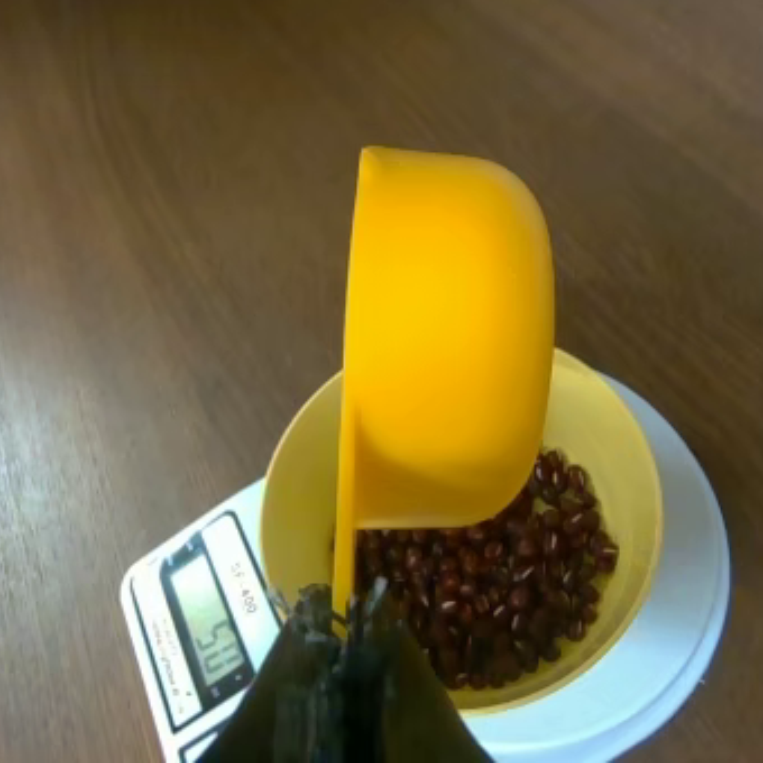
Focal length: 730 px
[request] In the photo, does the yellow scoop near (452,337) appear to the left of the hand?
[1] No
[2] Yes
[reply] [1] No
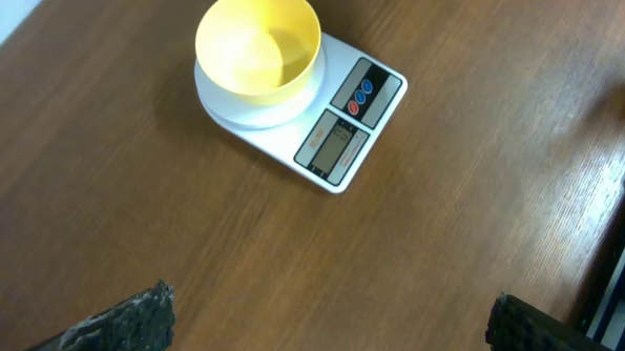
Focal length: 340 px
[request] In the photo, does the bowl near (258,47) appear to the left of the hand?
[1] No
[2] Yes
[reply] [2] Yes
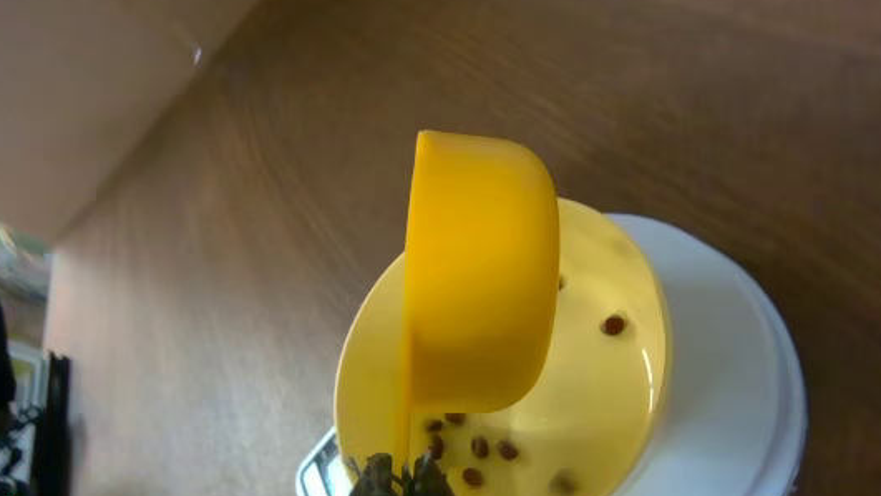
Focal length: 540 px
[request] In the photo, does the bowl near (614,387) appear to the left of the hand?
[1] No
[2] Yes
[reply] [1] No
